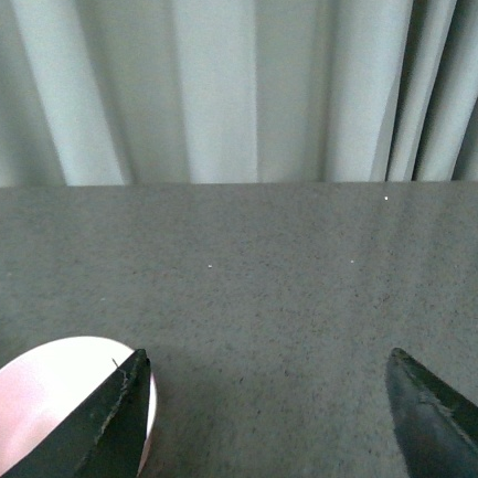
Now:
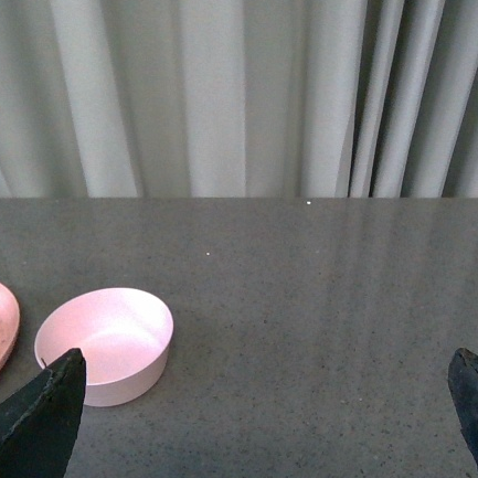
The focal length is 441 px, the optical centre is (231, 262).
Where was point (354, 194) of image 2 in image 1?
[394, 178]
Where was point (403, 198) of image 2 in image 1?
[456, 181]
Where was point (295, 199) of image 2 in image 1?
[319, 184]
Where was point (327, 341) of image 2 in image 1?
[373, 407]
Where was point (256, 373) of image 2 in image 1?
[276, 463]
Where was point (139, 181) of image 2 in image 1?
[126, 166]
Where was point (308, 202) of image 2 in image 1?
[336, 189]
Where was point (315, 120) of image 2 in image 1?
[347, 85]
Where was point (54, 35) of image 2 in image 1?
out of view
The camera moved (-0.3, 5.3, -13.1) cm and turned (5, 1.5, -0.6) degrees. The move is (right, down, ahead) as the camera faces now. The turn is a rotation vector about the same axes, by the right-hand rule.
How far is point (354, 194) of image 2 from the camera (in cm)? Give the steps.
Same point in image 1: (394, 178)
Lens distortion: small
Without the rotation = (394, 178) rotated by (-5, -1.5, 0.6) degrees = (380, 220)
Disparity in x = 380 − 354 = 26 px
Pixels from centre = 380 − 231 = 149 px
Depth = (focal length × move right − pixels from centre × move ahead) / disparity = (441 × (-0.3) − 149 × (-13.1)) / 26 = (-132.3 − (-1951.9)) / 26 = 1819.6 / 26 = 70.0 cm
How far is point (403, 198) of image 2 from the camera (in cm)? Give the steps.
Same point in image 1: (456, 181)
Lens distortion: small
Without the rotation = (456, 181) rotated by (-5, -1.5, 0.6) degrees = (440, 223)
Disparity in x = 440 − 403 = 37 px
Pixels from centre = 440 − 231 = 209 px
Depth = (focal length × move right − pixels from centre × move ahead) / disparity = (441 × (-0.3) − 209 × (-13.1)) / 37 = (-132.3 − (-2737.9)) / 37 = 2605.6 / 37 = 70.4 cm
